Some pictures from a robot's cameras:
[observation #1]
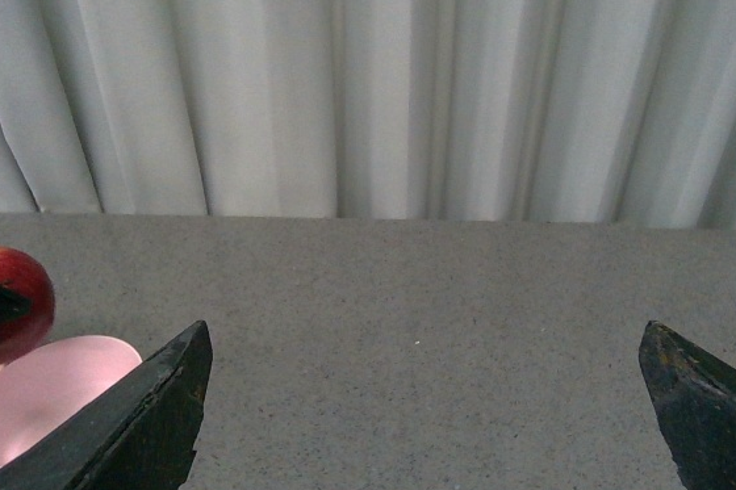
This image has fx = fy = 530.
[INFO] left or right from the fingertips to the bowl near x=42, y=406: left
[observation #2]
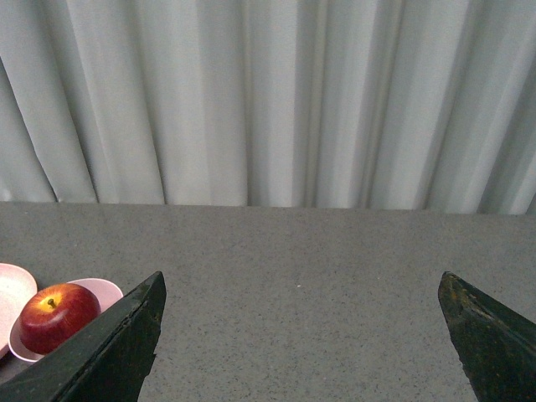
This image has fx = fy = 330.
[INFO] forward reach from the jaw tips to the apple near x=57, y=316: 6.5 in
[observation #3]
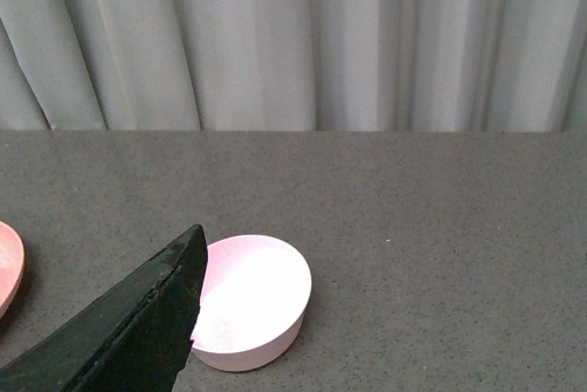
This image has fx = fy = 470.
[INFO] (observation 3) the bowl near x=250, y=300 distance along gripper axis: 8.8 in
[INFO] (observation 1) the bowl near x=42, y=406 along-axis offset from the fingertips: 8.2 in
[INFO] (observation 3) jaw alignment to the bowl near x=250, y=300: 4.0 in left and 11.2 in down
